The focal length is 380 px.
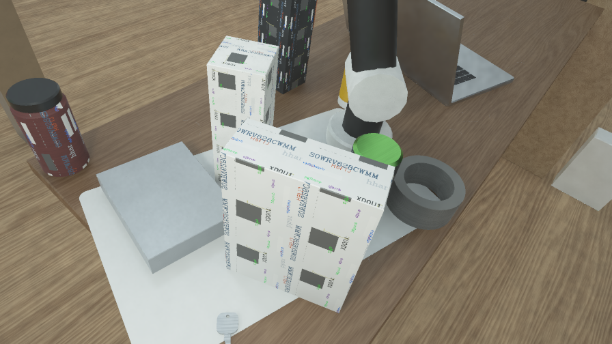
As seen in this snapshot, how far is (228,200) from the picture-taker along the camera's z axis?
1.259ft

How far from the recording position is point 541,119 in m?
1.722

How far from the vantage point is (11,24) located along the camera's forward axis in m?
1.314

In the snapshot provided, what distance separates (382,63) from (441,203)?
21.4 centimetres

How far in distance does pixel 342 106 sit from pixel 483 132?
0.920ft

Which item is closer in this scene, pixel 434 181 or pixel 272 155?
pixel 272 155

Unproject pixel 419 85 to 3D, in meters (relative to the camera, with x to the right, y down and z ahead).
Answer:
(0.248, -0.188, 0.836)

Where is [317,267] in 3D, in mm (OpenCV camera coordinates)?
(13, 103, 411)

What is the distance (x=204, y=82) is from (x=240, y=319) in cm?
48.1

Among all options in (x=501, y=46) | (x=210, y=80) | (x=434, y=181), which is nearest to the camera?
(x=210, y=80)

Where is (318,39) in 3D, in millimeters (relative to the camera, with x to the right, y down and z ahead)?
(31, -319, 927)

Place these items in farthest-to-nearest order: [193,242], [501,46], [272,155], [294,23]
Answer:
1. [501,46]
2. [294,23]
3. [193,242]
4. [272,155]

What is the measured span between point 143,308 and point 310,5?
0.537 meters

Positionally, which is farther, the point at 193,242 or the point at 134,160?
the point at 134,160

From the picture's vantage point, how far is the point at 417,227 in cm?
56.7

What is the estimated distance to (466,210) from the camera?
5.455 ft

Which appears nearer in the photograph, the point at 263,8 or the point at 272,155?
the point at 272,155

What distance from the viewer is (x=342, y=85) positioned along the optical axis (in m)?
0.728

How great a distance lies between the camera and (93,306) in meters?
1.196

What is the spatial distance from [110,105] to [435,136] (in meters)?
1.653

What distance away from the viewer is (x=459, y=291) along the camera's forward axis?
4.552 feet

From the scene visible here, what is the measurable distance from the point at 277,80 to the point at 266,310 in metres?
0.449

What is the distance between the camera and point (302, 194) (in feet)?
1.111
